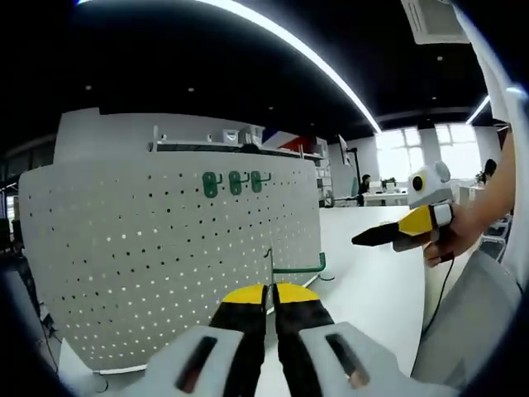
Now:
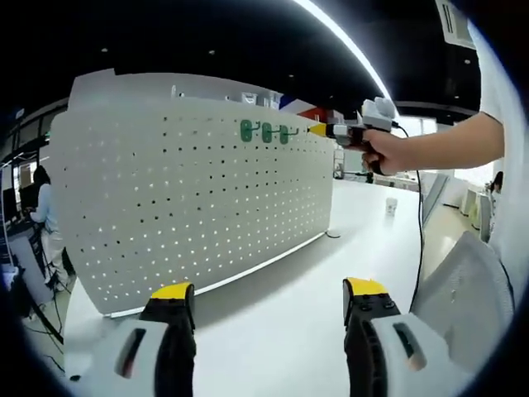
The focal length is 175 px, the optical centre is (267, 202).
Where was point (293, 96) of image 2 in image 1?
[274, 128]
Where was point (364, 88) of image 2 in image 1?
[343, 109]
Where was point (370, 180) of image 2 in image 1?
[361, 203]
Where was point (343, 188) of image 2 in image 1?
[332, 217]
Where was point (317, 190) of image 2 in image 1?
[303, 235]
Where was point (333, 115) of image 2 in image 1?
[316, 142]
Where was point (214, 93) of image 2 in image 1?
[196, 131]
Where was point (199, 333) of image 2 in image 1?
hidden
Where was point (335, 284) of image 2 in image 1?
hidden
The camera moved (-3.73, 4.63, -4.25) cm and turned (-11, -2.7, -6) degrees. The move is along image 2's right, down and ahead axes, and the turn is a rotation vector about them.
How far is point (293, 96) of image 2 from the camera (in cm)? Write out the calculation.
Same point in image 1: (274, 128)
Lens distortion: too large to triangulate
Estimated depth ≈ 364.5 cm
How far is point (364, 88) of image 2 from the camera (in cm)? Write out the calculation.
Same point in image 1: (343, 109)
Lens distortion: too large to triangulate
Estimated depth ≈ 308.3 cm
